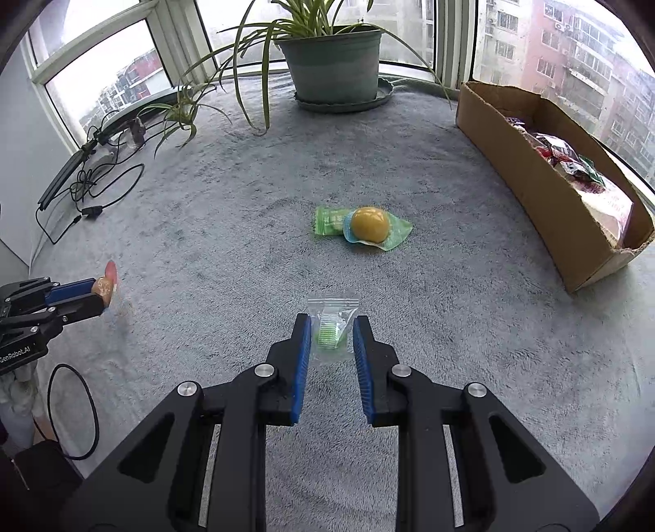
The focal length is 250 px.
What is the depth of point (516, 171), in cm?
17.9
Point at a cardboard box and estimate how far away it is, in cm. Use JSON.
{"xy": [496, 143], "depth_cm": 19.4}
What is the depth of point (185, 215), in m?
0.23
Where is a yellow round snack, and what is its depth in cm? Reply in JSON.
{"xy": [369, 224], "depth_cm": 17.4}
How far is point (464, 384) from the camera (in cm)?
12.3
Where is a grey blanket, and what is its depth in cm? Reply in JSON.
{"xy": [219, 257], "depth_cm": 19.8}
